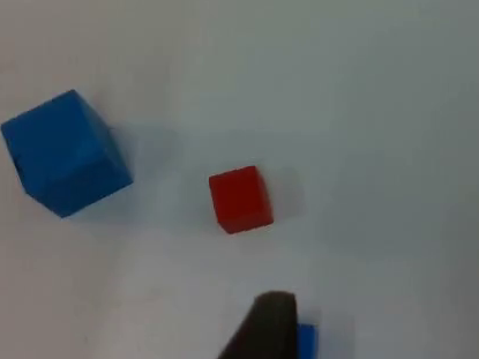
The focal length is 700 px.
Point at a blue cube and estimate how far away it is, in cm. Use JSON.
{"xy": [66, 152], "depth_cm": 40.6}
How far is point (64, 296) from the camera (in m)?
0.423
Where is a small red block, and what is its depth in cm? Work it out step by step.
Pixel: (241, 200)
Edge pixels: (232, 170), (248, 230)
Apparent span = sqrt((248 - 232)^2 + (230 - 170)^2) = 62 px
Actual span ≈ 3.8 cm
Depth = focal length * actual span / apparent span = 700 * 3.8 / 62 = 42.9 cm
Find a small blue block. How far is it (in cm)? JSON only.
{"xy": [308, 350], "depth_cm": 36.9}
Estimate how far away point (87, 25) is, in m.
0.503
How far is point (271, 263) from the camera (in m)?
0.418
